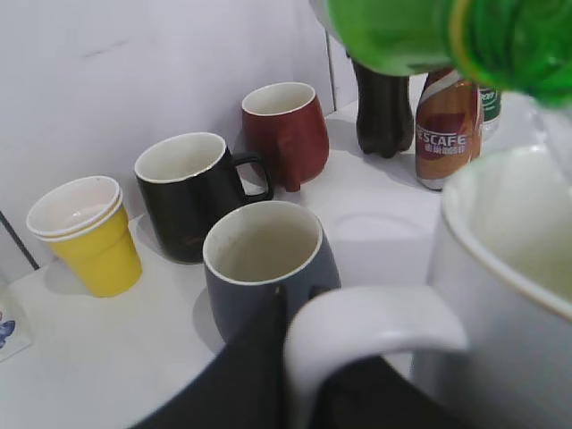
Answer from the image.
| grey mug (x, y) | column 268, row 258 |
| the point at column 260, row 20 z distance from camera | 0.482 m |
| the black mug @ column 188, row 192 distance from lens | 0.361 m |
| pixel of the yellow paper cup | column 88, row 240 |
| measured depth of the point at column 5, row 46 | 0.348 m |
